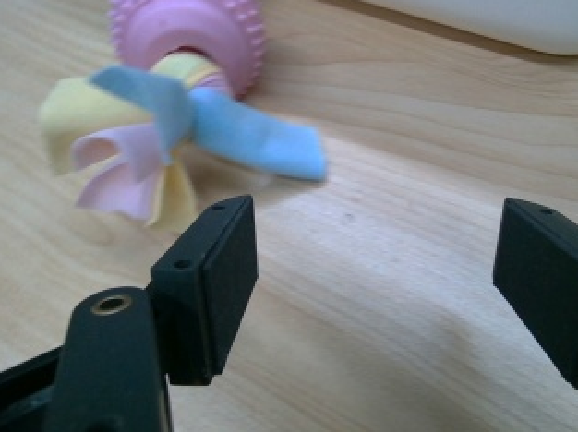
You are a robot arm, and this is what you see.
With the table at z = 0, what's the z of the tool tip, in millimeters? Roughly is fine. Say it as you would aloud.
Twenty-five millimetres
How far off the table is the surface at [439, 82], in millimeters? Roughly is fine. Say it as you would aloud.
Zero millimetres
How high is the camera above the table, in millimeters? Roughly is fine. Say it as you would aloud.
One hundred twenty-six millimetres
